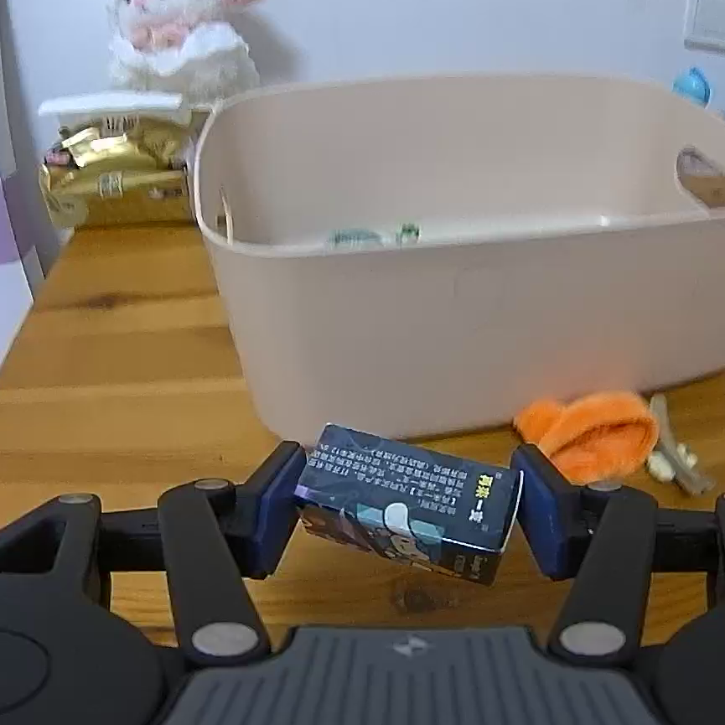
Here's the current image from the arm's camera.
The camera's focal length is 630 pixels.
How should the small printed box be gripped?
Hold it gently by opposite sides so it doesn't get crushed.
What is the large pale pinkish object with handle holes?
A plastic storage bin.
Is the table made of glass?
No, it looks like wood.
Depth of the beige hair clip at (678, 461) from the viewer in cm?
27.5
